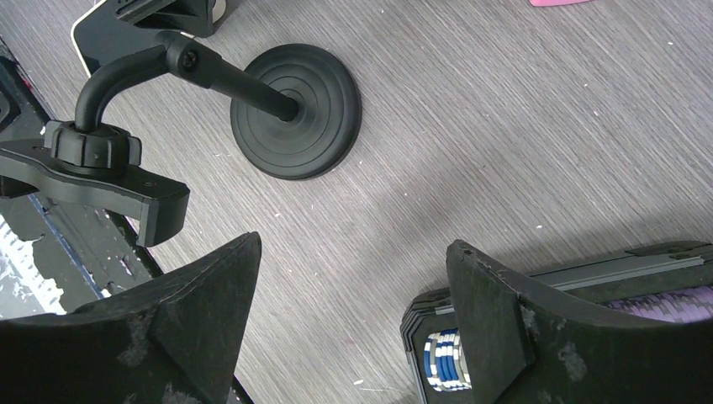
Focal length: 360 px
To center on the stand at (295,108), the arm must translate left.
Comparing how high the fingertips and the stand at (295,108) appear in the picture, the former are lower.
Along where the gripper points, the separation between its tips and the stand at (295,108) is 16 cm.
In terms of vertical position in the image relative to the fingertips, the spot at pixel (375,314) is further down.
